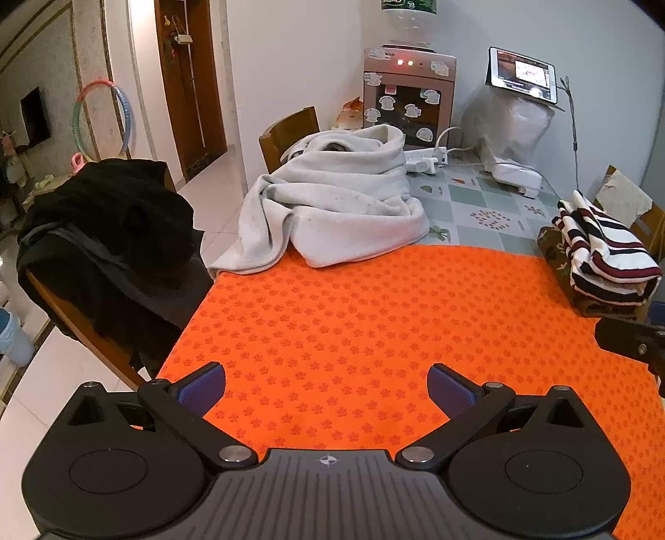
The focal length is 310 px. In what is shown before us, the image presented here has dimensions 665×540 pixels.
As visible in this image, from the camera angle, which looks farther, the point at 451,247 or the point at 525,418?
the point at 451,247

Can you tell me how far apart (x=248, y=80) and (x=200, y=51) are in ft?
8.217

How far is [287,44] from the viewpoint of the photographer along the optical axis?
87.3 centimetres

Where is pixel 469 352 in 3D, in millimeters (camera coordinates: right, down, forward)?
(187, 82, 381)

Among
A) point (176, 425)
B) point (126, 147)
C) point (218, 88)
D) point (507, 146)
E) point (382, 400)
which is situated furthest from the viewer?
point (218, 88)

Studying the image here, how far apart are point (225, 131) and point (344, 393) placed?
378.7 cm

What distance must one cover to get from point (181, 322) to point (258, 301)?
0.968ft

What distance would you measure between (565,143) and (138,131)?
2954 mm

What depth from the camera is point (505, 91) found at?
603 millimetres

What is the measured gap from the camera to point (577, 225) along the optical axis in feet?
1.376

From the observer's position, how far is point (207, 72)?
2.624 metres

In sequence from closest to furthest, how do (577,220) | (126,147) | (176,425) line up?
1. (176,425)
2. (577,220)
3. (126,147)

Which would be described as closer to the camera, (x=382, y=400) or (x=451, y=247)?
(x=382, y=400)

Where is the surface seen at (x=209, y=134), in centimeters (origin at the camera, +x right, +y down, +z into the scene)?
(-141.2, -183.8, 315.8)

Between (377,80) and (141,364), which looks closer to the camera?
(141,364)

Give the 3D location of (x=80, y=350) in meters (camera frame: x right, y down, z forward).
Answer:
(-1.353, 0.328, 1.280)

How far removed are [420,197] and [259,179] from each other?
1.258ft

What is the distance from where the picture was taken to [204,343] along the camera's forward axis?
1.303 ft

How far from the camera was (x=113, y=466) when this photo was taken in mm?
46

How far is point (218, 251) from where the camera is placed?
1.862 metres

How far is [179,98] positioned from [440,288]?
3.222m

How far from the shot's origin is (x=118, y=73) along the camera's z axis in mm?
1661

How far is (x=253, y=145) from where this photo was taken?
3.968 feet
